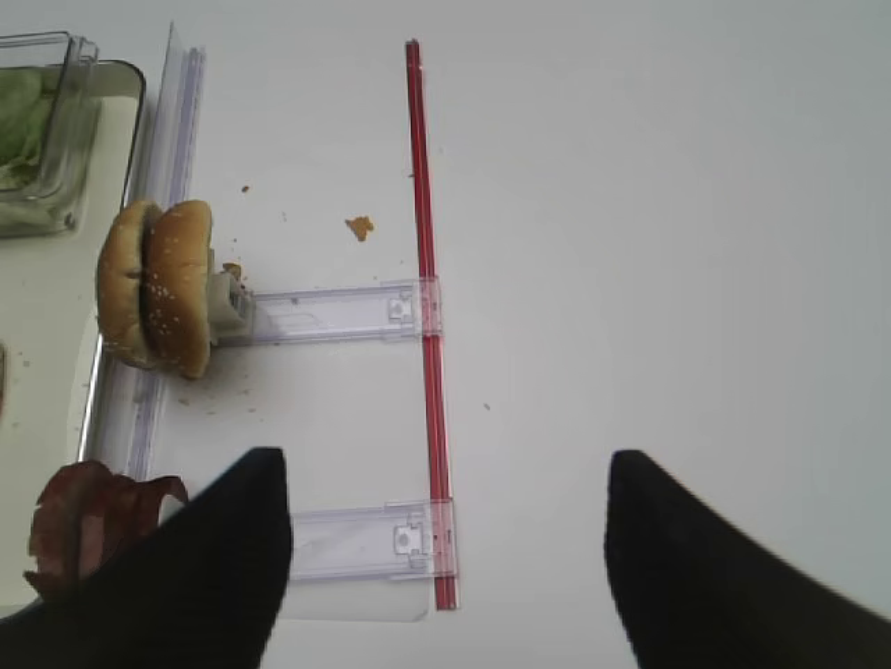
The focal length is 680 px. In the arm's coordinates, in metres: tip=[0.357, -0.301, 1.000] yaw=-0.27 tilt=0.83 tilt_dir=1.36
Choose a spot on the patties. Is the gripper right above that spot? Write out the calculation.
Patties: pixel (85, 528)
Where the gripper would land: (474, 595)
Gap right in the picture ≈ -0.166 m
Gap up in the picture ≈ 0.023 m
Picture right, in the arm's axes = (cos(yaw), sin(yaw)) = (cos(-0.27), sin(-0.27)) = (0.964, -0.267)
Picture up, in the arm's axes = (-sin(yaw), cos(yaw)) = (0.267, 0.964)
Move = gap right × picture right + gap up × picture up = -0.166 × (0.964, -0.267) + 0.023 × (0.267, 0.964) = (-0.154, 0.066) m
Goal = tip + move = (0.357, -0.301) + (-0.154, 0.066) = (0.203, -0.235) m
Distance to move = √((-0.154)² + 0.066²) = 0.168 m
Lined up (within 0.02 m)? 0.168 ≥ 0.02, so no
